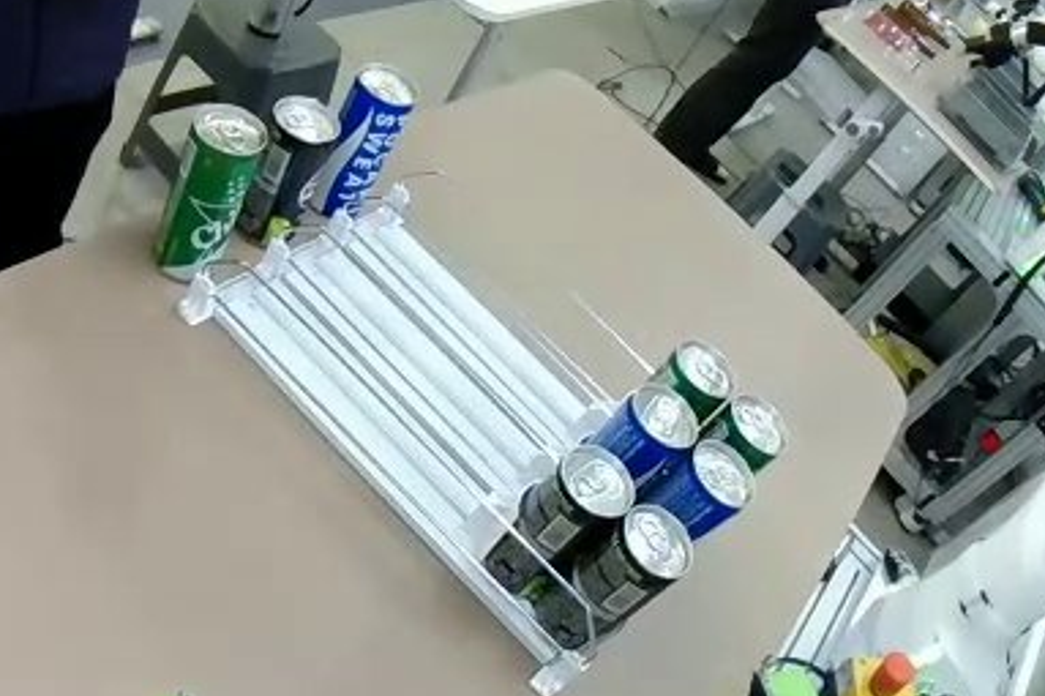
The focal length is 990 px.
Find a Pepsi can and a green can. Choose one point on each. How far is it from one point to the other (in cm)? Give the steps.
Pepsi can: at (705, 487), depth ≈ 60.9 cm
Green can: at (219, 165), depth ≈ 63.3 cm
Gap across the image ≈ 37.9 cm
Depth gap = 63.3 − 60.9 = 2.4 cm
Total distance = √(gap across the image² + depth gap²) = √(37.9² + 2.4²) = 38.0 cm
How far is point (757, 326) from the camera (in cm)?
100.8
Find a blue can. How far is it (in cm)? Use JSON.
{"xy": [377, 110], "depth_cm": 74.3}
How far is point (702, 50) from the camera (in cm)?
399.8
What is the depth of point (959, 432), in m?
2.503
